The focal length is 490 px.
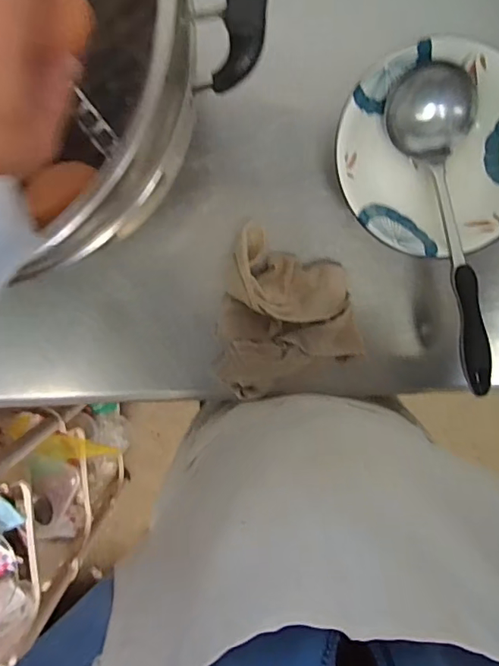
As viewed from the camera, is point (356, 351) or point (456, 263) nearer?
point (456, 263)

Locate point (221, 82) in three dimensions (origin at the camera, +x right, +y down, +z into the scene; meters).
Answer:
(-0.018, -0.166, 0.317)

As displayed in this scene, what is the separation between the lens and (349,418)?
0.385 metres

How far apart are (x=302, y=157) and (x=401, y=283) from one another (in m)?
0.181

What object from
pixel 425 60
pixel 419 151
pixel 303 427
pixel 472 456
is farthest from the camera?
pixel 472 456

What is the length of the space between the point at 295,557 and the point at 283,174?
417 mm

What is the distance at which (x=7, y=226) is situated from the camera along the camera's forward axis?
0.194m

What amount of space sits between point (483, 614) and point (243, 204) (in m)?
0.443

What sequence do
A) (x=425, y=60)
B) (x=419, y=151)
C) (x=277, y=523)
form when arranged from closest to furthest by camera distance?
1. (x=277, y=523)
2. (x=425, y=60)
3. (x=419, y=151)

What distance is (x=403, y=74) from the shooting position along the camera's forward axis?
0.458m

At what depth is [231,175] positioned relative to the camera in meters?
0.540

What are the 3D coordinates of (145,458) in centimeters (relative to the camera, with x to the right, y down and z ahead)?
(-28.7, 34.7, 140.4)

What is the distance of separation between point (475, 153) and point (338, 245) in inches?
6.75

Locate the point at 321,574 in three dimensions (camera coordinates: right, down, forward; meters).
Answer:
(0.033, 0.107, 0.220)

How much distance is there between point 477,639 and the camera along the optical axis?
0.200 metres

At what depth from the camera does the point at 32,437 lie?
923 millimetres

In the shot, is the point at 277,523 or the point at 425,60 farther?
the point at 425,60

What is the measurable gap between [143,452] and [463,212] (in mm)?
1146

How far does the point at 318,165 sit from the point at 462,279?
20.1 centimetres

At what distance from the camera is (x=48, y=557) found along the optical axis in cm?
103.3

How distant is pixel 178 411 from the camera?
4.768ft

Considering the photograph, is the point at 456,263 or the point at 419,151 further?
the point at 419,151

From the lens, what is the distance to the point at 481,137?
1.616 ft
